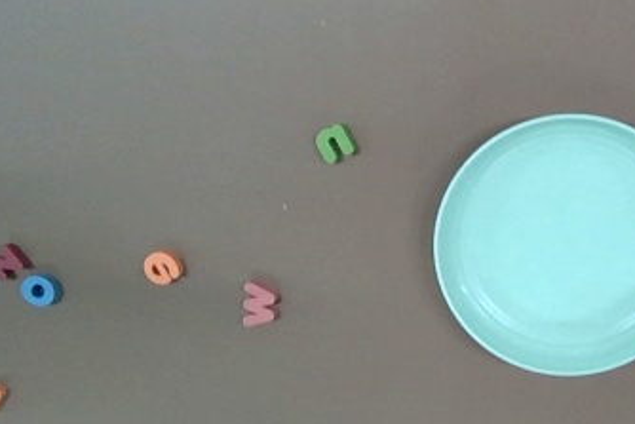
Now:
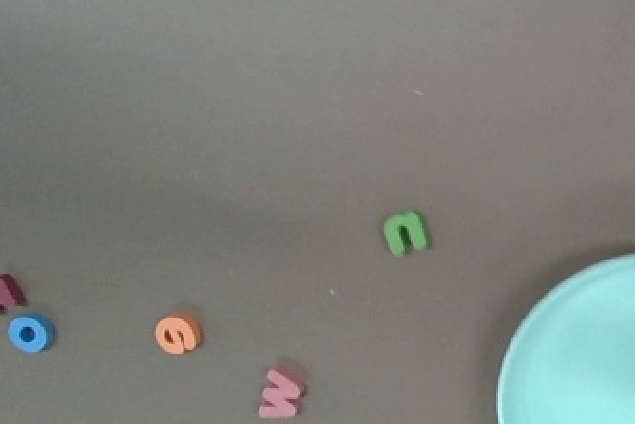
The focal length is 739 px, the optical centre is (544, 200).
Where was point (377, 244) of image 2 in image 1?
[313, 157]
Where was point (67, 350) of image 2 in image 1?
[74, 299]
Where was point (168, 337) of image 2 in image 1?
[155, 271]
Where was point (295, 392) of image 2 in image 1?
[271, 299]
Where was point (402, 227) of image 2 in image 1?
[331, 138]
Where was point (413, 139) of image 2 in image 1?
[326, 62]
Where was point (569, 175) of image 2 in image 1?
[460, 69]
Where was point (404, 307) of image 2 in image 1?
[346, 208]
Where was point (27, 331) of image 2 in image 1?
[37, 288]
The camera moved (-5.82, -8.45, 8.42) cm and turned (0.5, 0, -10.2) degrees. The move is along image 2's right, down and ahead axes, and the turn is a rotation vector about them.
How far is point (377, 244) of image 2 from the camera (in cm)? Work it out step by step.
Match in image 1: (313, 157)
Lens distortion: small
Without the rotation = (313, 157) rotated by (-0.5, 0, 10.2) degrees = (324, 123)
Shift in y = 123 − 244 = -121 px
Pixels from centre = 123 − 200 = -77 px
Depth = (focal length × move down − pixels from centre × move ahead) ÷ shift = (739 × (-8.45) − (-77) × 8.42) ÷ (-121) = (-6244.55 − (-648.34)) ÷ (-121) = -5596.21 ÷ (-121) = 46.2 cm
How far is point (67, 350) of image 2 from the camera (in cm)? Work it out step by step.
Match in image 1: (74, 299)
Lens distortion: too large to triangulate
Depth by eye ≈ 48.8 cm
